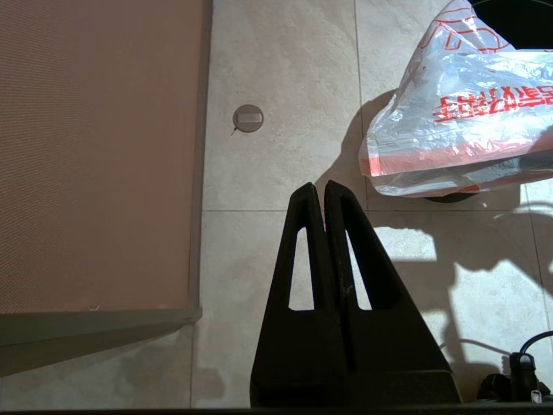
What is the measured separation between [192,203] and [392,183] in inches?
13.02

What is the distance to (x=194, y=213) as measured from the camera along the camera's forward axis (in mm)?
652

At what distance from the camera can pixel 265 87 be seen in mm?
795

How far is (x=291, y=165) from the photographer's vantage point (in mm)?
741

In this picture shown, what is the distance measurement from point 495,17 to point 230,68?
49.4 cm

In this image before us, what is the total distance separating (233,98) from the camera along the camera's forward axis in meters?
0.784

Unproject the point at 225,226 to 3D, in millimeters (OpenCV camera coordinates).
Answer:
(-94, 35, 698)

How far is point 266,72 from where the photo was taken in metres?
0.806

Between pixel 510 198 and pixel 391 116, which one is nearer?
pixel 391 116

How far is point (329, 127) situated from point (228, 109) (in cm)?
20.8

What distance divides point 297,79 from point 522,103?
0.480 m

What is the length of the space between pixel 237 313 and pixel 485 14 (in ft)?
1.931

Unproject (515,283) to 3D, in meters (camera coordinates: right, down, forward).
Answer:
(0.432, 0.137, 0.667)

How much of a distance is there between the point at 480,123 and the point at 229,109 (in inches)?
19.54

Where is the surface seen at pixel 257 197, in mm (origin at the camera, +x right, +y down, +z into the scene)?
(-36, -19, 718)

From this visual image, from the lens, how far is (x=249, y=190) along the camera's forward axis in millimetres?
722

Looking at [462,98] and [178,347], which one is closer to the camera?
[462,98]

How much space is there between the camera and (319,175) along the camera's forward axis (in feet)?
2.415

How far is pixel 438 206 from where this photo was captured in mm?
713

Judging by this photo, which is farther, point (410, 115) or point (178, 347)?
point (178, 347)

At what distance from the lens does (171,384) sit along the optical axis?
618 mm
